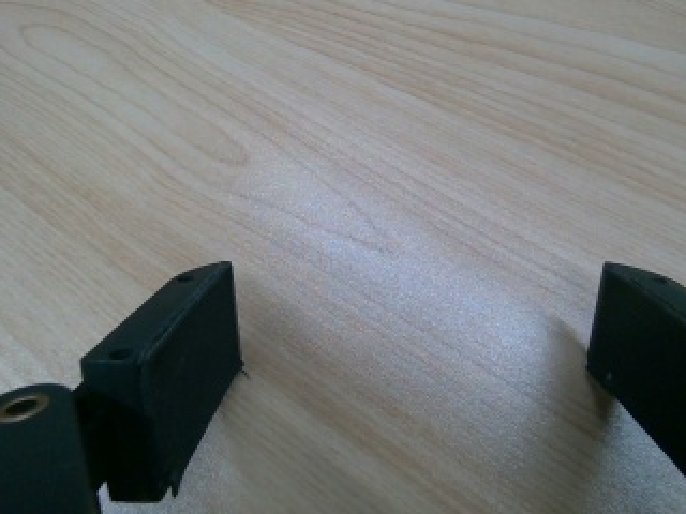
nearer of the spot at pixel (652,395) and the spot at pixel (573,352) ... spot at pixel (652,395)
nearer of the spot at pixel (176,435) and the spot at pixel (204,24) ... spot at pixel (176,435)
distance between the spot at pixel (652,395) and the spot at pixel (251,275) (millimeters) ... 85
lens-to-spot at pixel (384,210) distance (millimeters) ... 120
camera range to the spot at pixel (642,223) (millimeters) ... 114
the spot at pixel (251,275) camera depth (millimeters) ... 114
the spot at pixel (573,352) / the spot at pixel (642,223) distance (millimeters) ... 42
